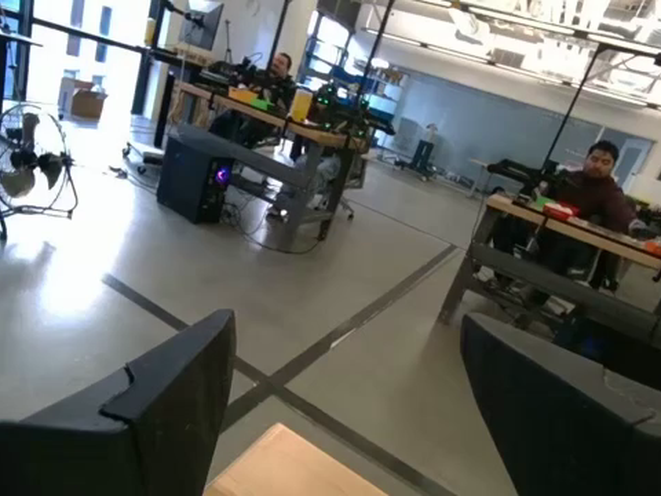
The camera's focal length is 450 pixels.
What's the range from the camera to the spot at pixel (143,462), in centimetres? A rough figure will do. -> 6 centimetres, roughly.
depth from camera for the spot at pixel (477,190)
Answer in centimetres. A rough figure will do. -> Its depth is about 428 centimetres.
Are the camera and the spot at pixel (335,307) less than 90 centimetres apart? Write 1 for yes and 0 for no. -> 0
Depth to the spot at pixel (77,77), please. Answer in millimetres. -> I'd say 3535 millimetres.
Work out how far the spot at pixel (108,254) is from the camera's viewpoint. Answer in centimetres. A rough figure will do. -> Depth: 179 centimetres.
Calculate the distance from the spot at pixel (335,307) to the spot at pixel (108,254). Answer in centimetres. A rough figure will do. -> Around 99 centimetres.
